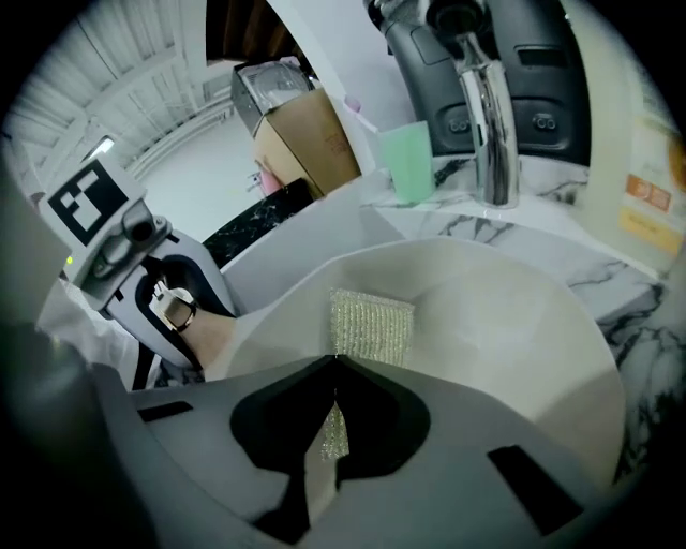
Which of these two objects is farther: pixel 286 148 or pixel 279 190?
pixel 279 190

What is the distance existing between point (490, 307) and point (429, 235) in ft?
0.362

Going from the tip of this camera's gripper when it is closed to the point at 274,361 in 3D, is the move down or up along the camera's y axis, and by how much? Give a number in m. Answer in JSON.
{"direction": "down", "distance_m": 0.023}

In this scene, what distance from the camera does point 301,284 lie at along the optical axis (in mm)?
148

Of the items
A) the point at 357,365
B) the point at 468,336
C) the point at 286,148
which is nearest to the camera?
the point at 357,365

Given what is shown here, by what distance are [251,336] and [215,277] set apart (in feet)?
0.248

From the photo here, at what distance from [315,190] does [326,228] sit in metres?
0.470

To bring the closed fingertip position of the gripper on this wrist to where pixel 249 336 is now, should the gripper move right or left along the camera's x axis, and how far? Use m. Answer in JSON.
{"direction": "left", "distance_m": 0.068}

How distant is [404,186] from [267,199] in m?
0.559

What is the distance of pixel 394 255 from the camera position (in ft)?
0.531

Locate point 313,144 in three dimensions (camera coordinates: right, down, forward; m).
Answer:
(-0.102, -0.500, 0.518)

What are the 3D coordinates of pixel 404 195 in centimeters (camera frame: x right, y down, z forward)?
(8.9, -10.9, 20.2)

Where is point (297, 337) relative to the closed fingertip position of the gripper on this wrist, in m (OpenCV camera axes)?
(-0.033, 0.005, 0.036)

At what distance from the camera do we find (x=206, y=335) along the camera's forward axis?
11.9 cm

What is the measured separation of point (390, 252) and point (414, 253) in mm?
26

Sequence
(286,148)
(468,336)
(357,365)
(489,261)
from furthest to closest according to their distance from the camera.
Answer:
(286,148) > (468,336) > (489,261) > (357,365)

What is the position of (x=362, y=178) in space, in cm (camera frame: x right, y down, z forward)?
(4.0, -16.9, 25.8)

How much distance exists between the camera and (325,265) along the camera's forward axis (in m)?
0.158

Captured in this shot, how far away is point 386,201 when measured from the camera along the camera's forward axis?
9.41 inches

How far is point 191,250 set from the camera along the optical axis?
128 mm

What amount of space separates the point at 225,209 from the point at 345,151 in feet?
4.059

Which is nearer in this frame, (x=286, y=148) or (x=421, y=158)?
(x=421, y=158)

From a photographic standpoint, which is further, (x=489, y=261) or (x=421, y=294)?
(x=421, y=294)

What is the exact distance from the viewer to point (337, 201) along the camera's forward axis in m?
0.246

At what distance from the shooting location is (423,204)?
184 millimetres

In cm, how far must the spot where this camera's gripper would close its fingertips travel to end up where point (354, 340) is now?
2.6

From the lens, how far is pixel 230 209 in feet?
4.001
